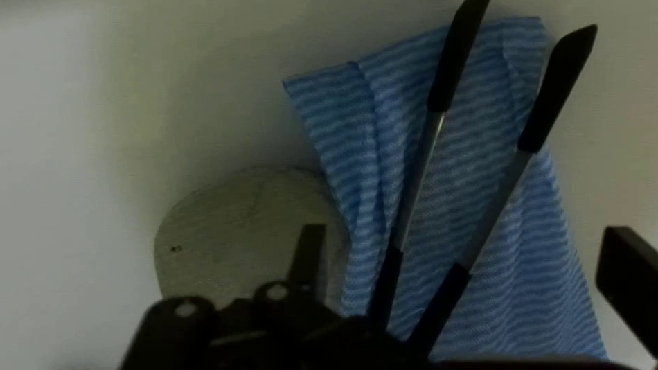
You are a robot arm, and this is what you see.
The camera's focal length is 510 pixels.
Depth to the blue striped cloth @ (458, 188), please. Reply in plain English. Around 26.5cm.
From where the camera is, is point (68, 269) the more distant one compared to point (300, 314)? Yes.
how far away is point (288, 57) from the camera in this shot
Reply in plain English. It's about 26.1cm away.
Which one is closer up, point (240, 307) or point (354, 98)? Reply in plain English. Closer: point (240, 307)
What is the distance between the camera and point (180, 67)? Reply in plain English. Roughly 25.6cm.
